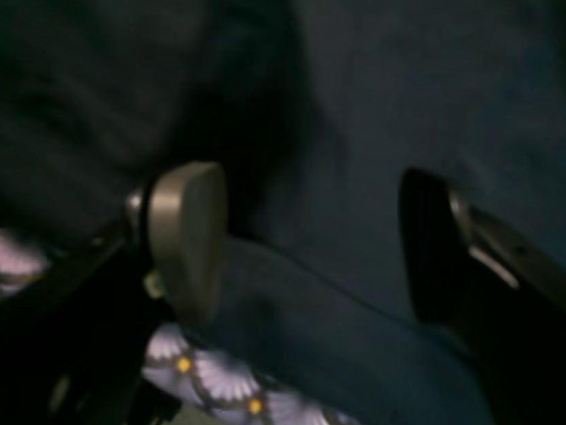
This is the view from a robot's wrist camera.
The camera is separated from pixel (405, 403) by 174 mm.
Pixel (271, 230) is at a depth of 183 mm.
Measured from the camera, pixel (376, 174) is 179 mm away.
